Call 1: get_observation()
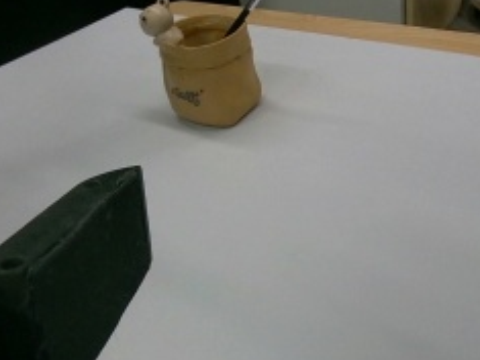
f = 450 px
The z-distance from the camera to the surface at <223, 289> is 26 centimeters.
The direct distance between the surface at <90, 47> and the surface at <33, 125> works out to 19 centimeters.
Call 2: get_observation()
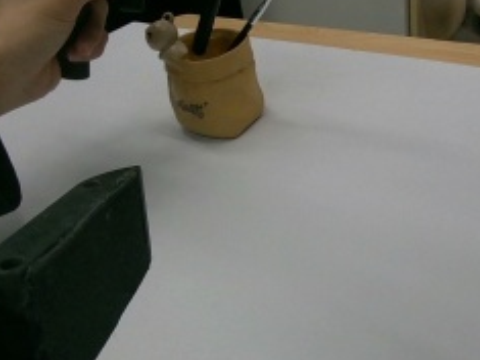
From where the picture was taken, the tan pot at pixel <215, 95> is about 37 centimeters away.
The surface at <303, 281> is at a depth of 26 centimeters.
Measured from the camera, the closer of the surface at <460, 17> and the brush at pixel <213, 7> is the brush at pixel <213, 7>.
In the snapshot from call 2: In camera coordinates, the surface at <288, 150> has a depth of 37 centimeters.
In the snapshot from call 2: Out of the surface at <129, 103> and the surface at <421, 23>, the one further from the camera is the surface at <421, 23>.
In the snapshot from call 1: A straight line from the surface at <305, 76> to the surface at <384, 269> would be 24 centimeters long.
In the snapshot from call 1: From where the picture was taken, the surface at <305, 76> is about 43 centimeters away.
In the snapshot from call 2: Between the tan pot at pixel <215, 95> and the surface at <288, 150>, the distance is 8 centimeters.
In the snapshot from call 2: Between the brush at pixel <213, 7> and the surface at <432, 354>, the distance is 29 centimeters.
